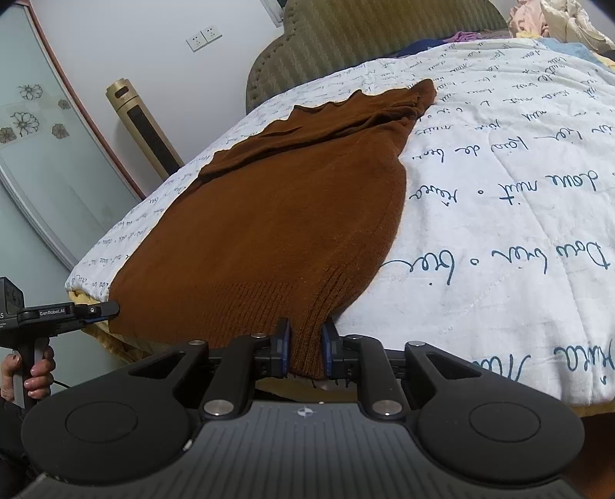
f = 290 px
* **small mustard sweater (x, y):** Not found
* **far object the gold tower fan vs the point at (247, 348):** gold tower fan
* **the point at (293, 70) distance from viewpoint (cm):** 125
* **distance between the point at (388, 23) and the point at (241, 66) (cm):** 87
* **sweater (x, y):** (277, 223)
